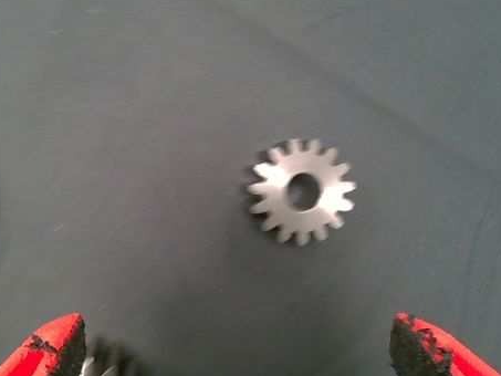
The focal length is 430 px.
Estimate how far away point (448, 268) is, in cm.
21.6
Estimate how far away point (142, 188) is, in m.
0.194
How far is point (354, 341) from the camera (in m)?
0.211
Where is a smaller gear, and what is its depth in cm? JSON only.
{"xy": [300, 160], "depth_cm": 18.9}
